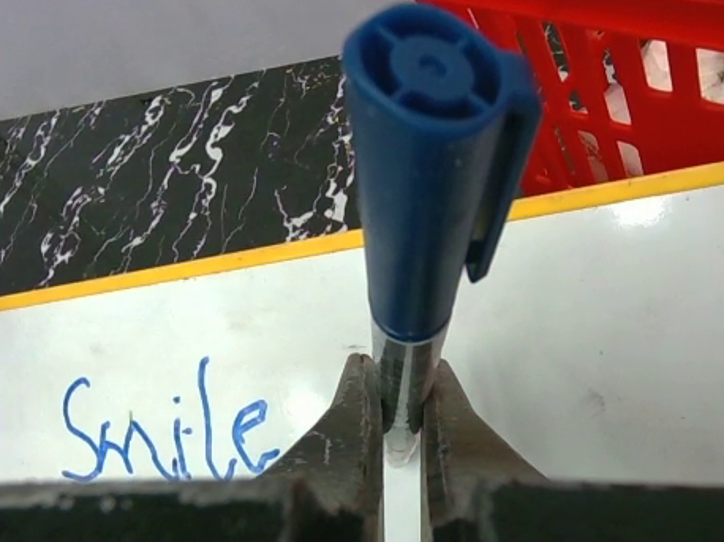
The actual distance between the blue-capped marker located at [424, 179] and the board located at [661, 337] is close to 13 cm.
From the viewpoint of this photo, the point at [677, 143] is 18 cm away.
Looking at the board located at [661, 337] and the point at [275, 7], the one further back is the point at [275, 7].
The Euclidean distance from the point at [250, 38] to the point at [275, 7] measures 5 cm.
